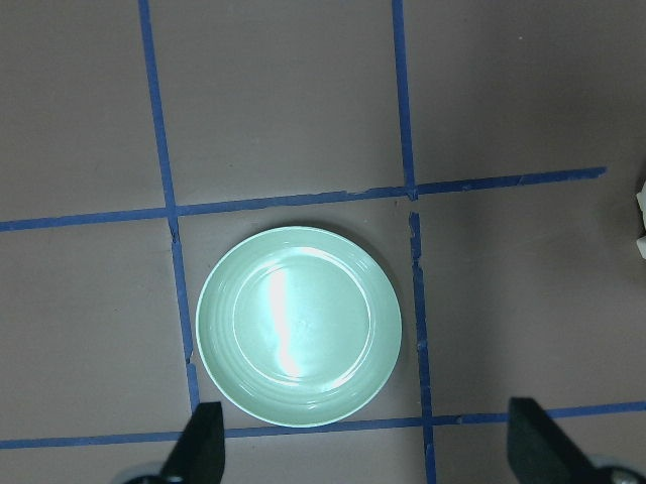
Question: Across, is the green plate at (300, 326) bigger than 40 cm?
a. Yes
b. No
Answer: b

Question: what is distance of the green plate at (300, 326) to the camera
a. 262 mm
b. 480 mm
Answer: b

